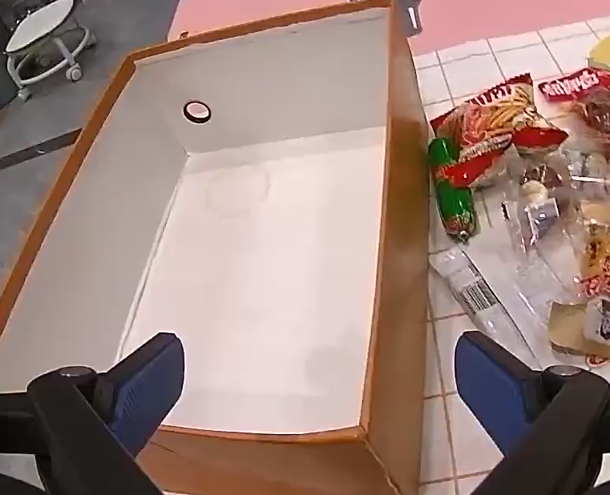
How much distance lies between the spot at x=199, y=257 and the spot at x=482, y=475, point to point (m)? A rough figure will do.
0.26

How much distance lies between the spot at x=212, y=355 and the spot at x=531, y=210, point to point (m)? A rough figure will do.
0.22

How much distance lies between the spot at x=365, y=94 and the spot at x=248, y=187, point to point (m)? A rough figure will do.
0.12

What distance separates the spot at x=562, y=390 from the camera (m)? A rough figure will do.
0.09

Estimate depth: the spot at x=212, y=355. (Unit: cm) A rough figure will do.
39

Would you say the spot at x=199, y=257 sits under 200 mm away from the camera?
nope

